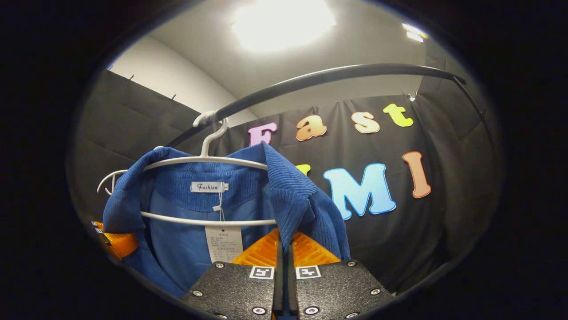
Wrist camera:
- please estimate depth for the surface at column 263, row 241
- Depth: 0.106 m.
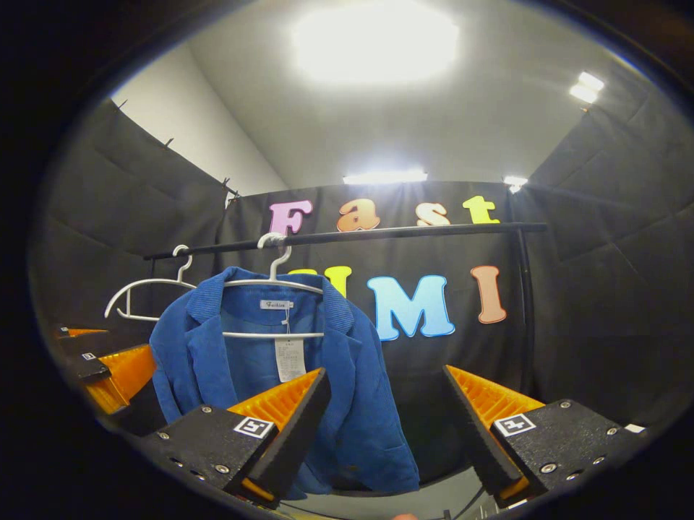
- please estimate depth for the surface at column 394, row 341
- Depth: 0.863 m.
